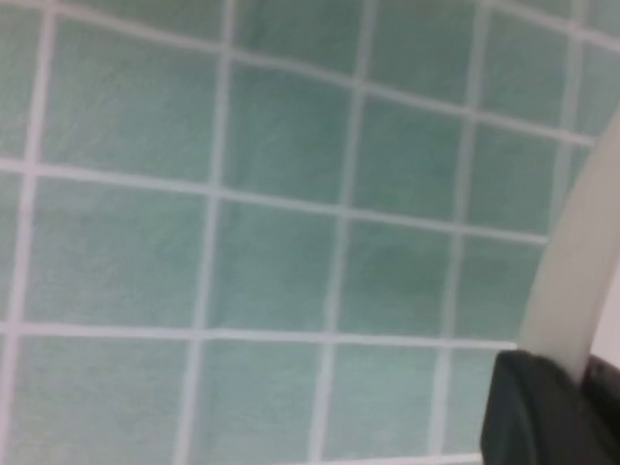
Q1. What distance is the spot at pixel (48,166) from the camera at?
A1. 19.3 cm

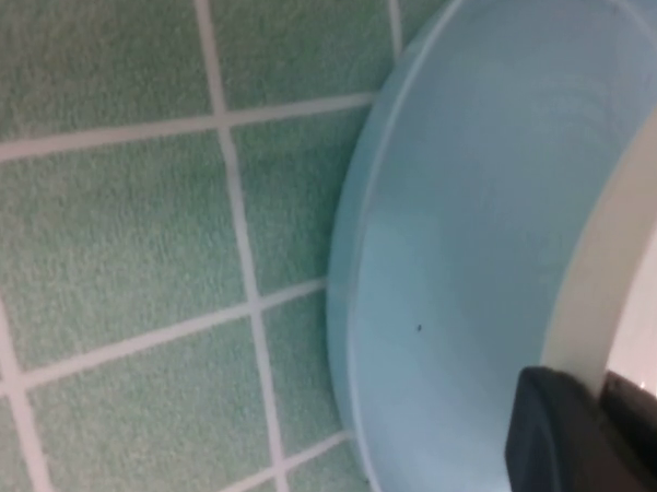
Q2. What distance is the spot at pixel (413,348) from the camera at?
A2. 15.9 cm

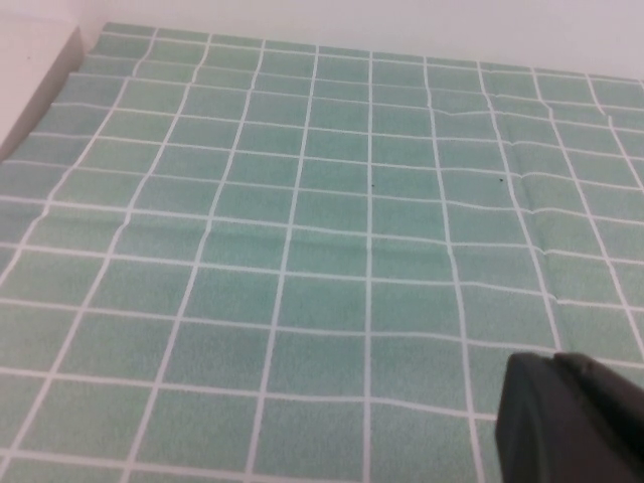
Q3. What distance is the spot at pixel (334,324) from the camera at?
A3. 34.2 cm

